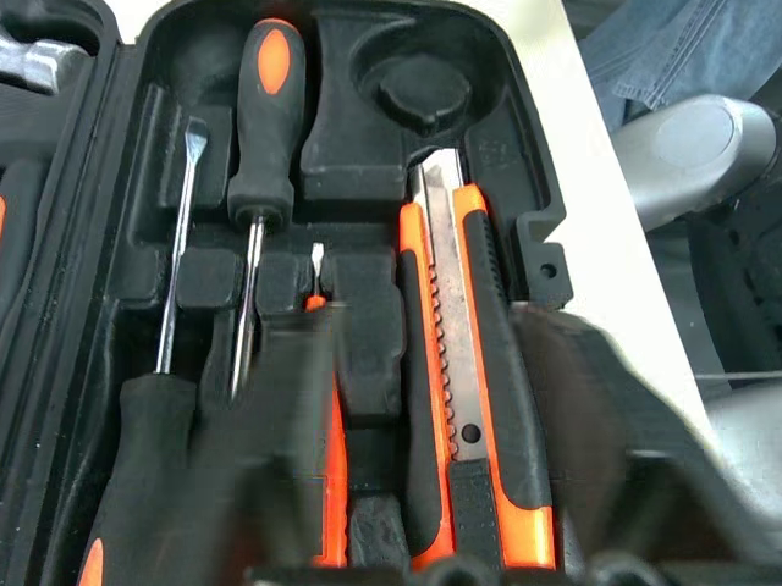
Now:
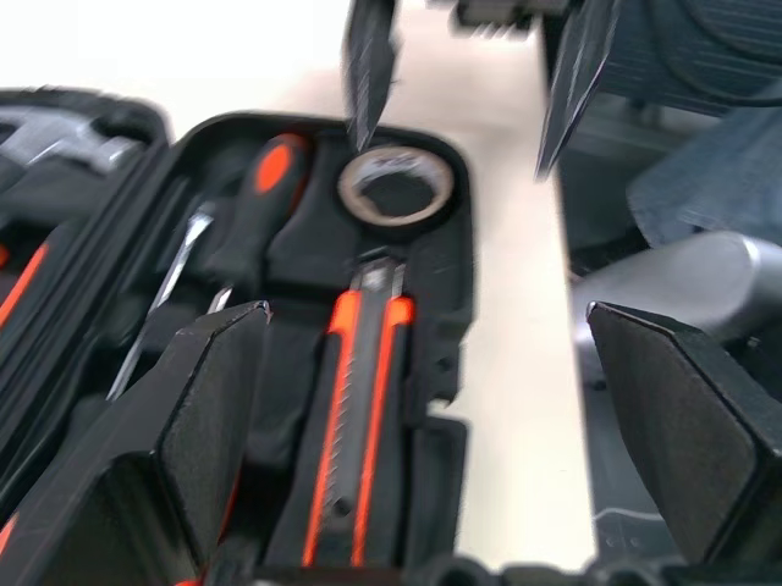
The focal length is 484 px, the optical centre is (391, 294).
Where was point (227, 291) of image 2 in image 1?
[262, 222]
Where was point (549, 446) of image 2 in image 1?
[640, 336]
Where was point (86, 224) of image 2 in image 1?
[46, 159]
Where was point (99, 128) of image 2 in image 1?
[12, 28]
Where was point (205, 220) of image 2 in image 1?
[201, 137]
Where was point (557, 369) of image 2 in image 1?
[629, 257]
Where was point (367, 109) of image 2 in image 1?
out of view
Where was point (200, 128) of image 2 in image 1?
[161, 18]
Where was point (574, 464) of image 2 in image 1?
[668, 350]
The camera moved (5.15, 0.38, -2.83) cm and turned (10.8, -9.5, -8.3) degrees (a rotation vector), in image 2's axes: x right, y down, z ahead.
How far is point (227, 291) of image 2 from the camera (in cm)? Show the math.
In image 1: (262, 222)
Lens distortion: small
With the camera's turn undone = (262, 222) rotated by (-10.8, 9.5, 8.3) degrees = (351, 303)
Disparity in x = 351 - 227 = 124 px
Pixels from centre = 351 - 391 = -40 px
Depth = (focal length * move right - pixels from centre * move ahead) / disparity = (484 * 5.15 - (-40) * (-2.83)) / 124 = (2492.6 - 113.2) / 124 = 2379.4 / 124 = 19.2 cm
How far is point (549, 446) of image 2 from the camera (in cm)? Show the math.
In image 1: (640, 336)
Lens distortion: small
With the camera's turn undone = (640, 336) rotated by (-10.8, 9.5, 8.3) degrees = (749, 489)
Disparity in x = 749 - 549 = 200 px
Pixels from centre = 749 - 391 = 358 px
Depth = (focal length * move right - pixels from centre * move ahead) / disparity = (484 * 5.15 - 358 * (-2.83)) / 200 = (2492.6 - (-1013.14)) / 200 = 3505.74 / 200 = 17.5 cm
